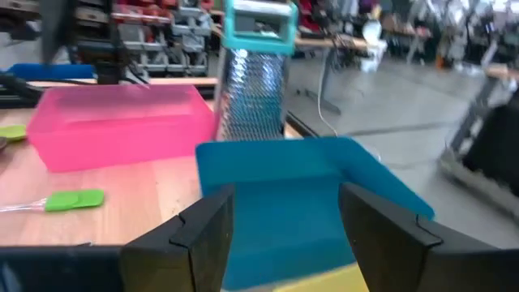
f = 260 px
Query: Someone directly behind the camera, looking where it looks, wants to face the green mini spatula at (x=69, y=199). Should they turn left or right?
Result: left
Query: If the photo were rotated 360 degrees, which side would the green mini spatula at (x=69, y=199) end up on, right or left?
Result: left
